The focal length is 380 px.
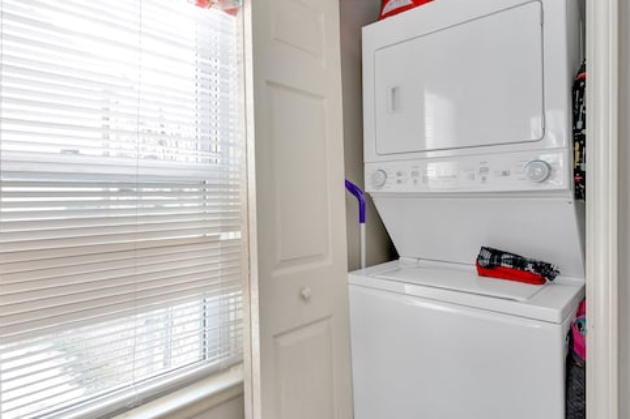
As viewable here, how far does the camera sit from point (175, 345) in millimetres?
1409

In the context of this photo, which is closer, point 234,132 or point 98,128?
point 98,128

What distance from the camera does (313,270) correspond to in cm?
162

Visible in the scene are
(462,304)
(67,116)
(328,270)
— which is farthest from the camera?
(328,270)

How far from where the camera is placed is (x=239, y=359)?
1.63 m

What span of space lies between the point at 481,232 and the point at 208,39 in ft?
4.56

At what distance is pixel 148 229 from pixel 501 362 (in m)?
1.28

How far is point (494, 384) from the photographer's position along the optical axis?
1324mm

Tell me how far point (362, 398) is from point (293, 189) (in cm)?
98

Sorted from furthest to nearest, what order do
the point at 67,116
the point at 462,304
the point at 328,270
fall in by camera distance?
the point at 328,270 > the point at 462,304 > the point at 67,116

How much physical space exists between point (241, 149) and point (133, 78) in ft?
1.45

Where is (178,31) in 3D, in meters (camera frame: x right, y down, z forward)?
(-0.52, -0.67, 1.38)

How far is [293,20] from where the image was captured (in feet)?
5.06

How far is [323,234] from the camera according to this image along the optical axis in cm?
169

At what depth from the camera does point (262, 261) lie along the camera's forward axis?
1409 mm

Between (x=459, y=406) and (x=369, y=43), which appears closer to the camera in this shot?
(x=459, y=406)

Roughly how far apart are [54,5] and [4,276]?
0.80 metres

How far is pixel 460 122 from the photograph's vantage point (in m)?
1.48

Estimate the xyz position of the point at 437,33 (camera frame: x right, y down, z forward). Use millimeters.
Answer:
(484, -708, 1529)

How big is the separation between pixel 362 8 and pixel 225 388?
1.98 meters

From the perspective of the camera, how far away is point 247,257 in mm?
1420

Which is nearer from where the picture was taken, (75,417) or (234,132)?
(75,417)

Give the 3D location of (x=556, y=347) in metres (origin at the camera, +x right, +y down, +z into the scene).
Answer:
(0.72, 0.42, 1.21)
